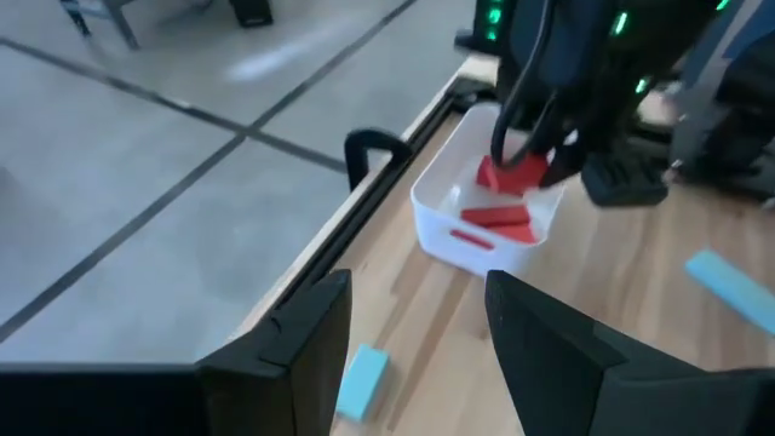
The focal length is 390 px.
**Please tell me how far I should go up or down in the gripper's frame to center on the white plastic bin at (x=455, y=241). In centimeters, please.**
10.1 centimeters down

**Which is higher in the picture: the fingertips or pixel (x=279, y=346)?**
The fingertips

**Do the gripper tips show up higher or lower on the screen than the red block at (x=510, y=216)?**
Lower

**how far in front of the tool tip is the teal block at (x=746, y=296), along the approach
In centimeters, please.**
23.9 centimeters

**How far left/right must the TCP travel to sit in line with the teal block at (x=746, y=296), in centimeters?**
34.0 centimeters to the right

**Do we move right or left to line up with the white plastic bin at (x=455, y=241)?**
Right

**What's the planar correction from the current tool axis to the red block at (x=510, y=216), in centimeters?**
12.7 centimeters to the right, then 9.3 centimeters down

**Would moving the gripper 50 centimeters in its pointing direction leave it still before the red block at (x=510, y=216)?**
No

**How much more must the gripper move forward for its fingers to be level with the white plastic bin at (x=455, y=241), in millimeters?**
274 millimeters

